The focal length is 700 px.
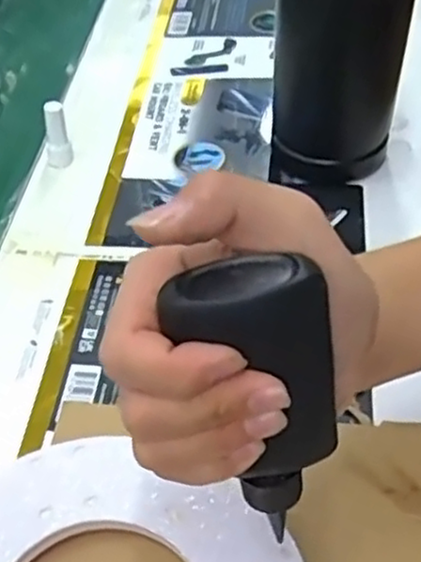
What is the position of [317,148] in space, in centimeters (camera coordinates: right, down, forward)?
(7.5, -9.3, 52.1)

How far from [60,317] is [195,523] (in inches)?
6.97

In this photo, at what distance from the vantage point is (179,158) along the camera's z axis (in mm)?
565

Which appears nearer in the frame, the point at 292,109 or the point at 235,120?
the point at 292,109

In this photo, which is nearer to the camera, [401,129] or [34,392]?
[34,392]

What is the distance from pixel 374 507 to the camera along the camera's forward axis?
35.2 cm

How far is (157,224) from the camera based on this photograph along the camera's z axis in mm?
223

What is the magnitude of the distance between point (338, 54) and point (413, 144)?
126 mm

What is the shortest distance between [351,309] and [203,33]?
51.5cm

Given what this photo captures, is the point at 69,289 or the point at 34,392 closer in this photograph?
the point at 34,392

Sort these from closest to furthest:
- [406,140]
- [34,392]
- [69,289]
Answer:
[34,392] < [69,289] < [406,140]

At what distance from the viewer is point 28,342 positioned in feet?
1.435

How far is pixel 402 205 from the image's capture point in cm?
51.2

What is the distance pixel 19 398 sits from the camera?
0.405m

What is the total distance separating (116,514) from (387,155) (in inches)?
13.96

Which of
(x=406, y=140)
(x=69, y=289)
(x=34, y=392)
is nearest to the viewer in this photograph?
(x=34, y=392)

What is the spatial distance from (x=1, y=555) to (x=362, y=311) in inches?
8.24

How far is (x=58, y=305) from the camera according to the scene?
1.504ft

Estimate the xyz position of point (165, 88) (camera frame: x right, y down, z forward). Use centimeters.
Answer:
(-4.0, -16.4, 62.4)

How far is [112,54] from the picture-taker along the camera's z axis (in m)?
0.765

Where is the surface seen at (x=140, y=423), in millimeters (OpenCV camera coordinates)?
(-24, 50, 240)

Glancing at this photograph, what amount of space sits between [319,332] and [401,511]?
0.161m

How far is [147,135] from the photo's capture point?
58.5cm
